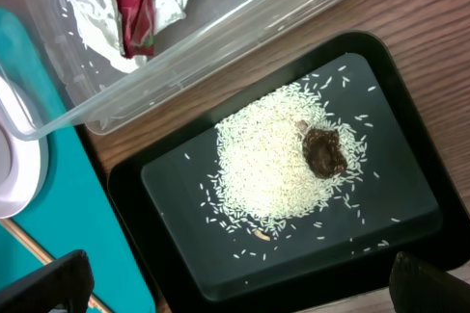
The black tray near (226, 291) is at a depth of 13.0 inches.
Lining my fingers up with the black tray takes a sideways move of 0.6 inches left.
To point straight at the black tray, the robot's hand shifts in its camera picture down.
